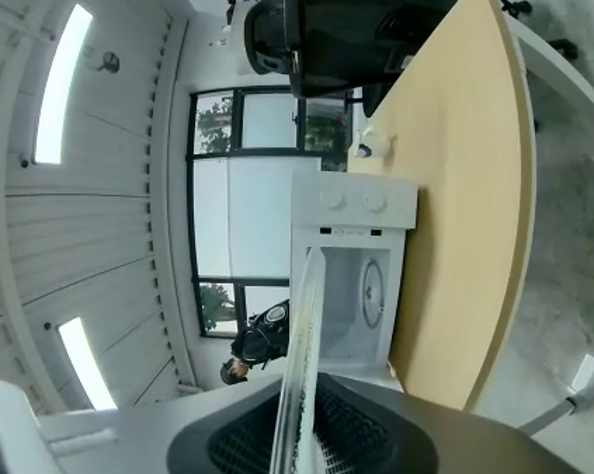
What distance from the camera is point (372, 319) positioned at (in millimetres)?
514

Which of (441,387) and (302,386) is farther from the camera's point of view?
(441,387)

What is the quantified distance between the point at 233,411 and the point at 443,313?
33.0cm

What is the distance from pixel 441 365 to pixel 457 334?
0.208 feet

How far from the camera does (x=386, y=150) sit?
0.537 metres

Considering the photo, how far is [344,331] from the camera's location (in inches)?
23.59

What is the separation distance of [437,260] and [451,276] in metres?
0.046

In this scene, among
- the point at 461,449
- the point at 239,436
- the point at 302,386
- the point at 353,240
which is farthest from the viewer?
the point at 353,240

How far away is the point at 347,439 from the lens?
2.42 inches

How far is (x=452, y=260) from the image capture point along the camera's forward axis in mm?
263

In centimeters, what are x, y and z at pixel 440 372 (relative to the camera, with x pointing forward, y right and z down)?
(24.3, 22.3, 20.2)

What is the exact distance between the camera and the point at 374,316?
1.672ft

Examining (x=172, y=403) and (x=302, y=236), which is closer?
(x=172, y=403)

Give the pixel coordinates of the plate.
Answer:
(291, 412)

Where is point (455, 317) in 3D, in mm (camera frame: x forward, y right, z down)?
(238, 224, 106)

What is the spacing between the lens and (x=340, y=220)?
0.378 meters

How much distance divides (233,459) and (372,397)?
2.36 inches

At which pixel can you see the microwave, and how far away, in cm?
[360,278], 63.4 cm

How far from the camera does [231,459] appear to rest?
48 mm
